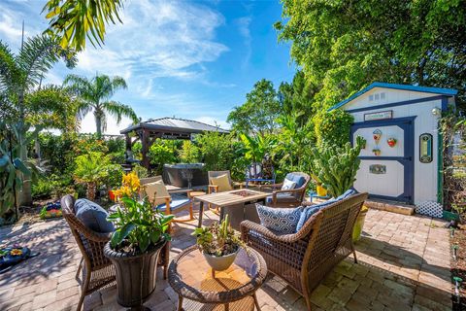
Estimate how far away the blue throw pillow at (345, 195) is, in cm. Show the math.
Edge pixels: (335, 198), (355, 189)
Real size ≈ 28.6 cm
Apparent size = √((355 - 335)² + (198 - 189)²) = 22 px
Focal length ≈ 200 px
Depth = focal length · real size / apparent size = 200 · 28.6 / 22 = 260.0 cm
